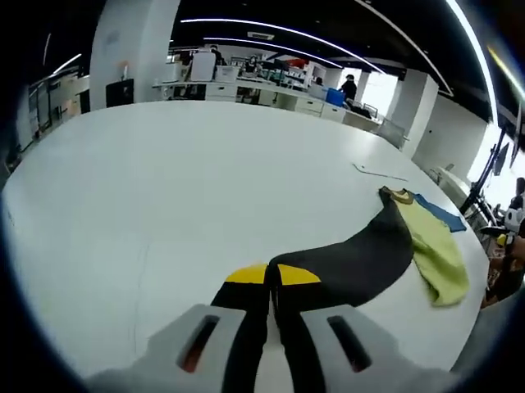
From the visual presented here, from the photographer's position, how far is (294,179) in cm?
33.1

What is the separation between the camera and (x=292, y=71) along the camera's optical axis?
4866 mm

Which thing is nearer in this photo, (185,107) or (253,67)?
(185,107)

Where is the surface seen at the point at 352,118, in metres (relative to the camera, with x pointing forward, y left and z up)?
(2.425, -1.358, 1.196)

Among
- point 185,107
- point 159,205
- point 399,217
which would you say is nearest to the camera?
point 159,205

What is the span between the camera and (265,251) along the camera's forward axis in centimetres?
19.5

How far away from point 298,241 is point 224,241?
93mm

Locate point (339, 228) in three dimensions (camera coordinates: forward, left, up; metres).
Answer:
(0.249, -0.107, -0.057)

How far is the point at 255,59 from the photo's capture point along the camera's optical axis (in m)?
4.562

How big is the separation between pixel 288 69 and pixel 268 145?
5947 millimetres

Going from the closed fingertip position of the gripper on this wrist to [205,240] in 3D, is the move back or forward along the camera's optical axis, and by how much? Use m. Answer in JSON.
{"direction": "forward", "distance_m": 0.064}

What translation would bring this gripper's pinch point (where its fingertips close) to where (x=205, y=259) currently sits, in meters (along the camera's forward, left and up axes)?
(0.045, 0.068, -0.025)

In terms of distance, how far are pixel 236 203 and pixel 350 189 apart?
0.247m

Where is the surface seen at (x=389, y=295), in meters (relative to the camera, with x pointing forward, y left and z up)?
(0.161, -0.162, -0.142)

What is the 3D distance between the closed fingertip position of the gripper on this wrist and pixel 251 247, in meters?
0.076

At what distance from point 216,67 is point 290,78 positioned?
13.949 ft

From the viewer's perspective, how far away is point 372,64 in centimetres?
386.9

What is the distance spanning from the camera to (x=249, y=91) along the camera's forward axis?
4161 mm

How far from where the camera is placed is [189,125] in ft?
1.516

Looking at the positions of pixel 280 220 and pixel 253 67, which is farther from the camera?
pixel 253 67

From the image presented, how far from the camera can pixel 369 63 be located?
3891mm

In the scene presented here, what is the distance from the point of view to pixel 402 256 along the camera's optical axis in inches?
8.14

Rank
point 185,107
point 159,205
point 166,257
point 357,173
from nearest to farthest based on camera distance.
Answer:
point 166,257 < point 159,205 < point 357,173 < point 185,107

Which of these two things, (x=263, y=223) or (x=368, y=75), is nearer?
(x=263, y=223)

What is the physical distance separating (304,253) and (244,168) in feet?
0.652

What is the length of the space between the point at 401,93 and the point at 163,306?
5308 mm

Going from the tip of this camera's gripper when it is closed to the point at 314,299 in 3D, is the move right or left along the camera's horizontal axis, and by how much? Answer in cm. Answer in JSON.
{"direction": "right", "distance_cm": 2.4}
